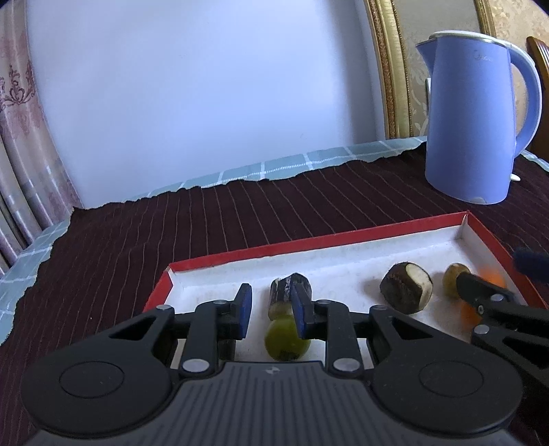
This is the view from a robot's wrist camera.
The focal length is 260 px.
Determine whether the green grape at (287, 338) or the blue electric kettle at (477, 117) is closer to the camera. the green grape
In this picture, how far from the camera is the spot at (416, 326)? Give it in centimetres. 7.4 centimetres
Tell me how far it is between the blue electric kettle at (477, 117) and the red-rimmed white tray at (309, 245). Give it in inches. 10.6 inches
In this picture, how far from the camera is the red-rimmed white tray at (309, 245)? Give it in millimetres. 228 millimetres
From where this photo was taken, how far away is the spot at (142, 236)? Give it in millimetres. 376 millimetres
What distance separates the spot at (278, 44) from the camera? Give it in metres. 0.568 metres
